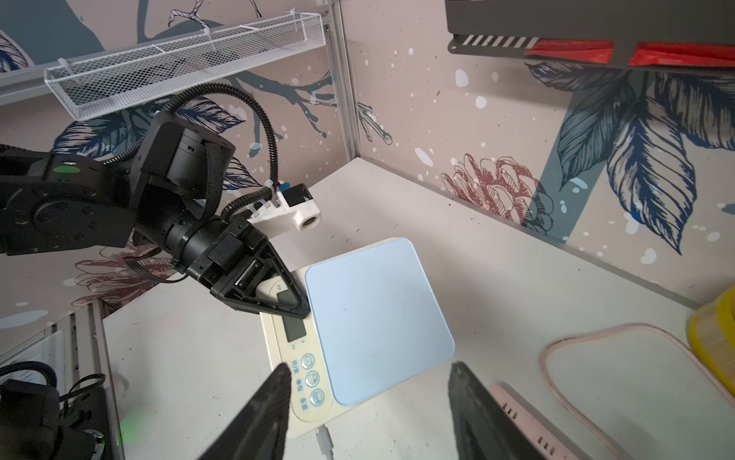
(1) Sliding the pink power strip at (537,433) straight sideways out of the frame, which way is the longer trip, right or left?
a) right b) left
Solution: b
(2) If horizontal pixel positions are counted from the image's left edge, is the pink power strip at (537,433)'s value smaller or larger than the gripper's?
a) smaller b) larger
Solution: b
